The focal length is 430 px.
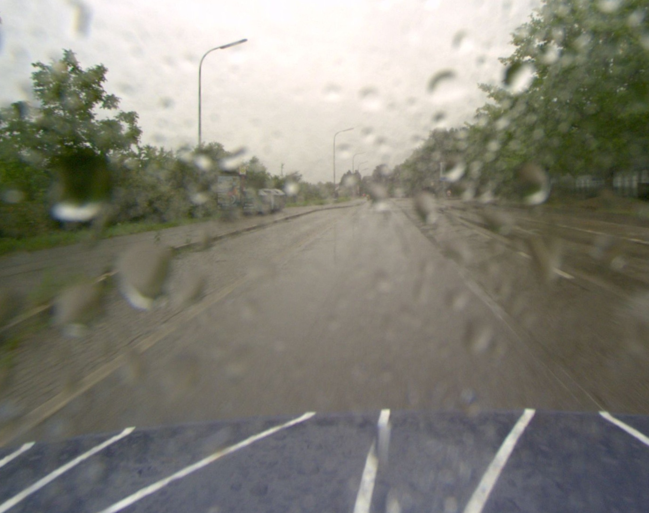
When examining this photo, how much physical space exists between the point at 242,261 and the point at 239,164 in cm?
2363

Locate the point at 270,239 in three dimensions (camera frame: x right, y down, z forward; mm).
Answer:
(-1786, -690, 15695)

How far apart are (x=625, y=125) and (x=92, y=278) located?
81.2ft

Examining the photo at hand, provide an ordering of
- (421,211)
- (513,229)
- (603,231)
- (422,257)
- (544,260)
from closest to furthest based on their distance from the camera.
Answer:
(544,260) → (422,257) → (603,231) → (513,229) → (421,211)

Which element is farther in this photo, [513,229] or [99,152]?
[99,152]

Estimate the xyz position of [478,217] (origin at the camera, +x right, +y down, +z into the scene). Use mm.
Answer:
(8893, -2211, 23277)

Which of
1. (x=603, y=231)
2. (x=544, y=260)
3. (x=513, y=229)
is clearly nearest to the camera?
(x=544, y=260)

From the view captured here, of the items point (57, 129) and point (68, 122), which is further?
point (68, 122)

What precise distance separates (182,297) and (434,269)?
187 inches

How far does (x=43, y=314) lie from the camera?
19.4 feet

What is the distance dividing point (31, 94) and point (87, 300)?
14.5 m

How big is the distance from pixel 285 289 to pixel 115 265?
444cm

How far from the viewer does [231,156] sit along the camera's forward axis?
33.9m

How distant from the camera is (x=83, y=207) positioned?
20.2 metres

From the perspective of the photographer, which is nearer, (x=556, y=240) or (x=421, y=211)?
(x=556, y=240)

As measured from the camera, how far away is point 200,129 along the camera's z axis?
21067 mm

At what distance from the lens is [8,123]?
16499mm

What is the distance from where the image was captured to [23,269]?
9.87 m

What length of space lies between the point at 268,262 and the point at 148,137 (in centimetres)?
1277

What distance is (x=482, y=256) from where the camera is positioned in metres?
10.1

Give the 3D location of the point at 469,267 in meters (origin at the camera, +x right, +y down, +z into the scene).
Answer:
(3.13, 0.24, 8.87)

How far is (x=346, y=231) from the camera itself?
17.4m

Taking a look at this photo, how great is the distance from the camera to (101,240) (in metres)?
14.1
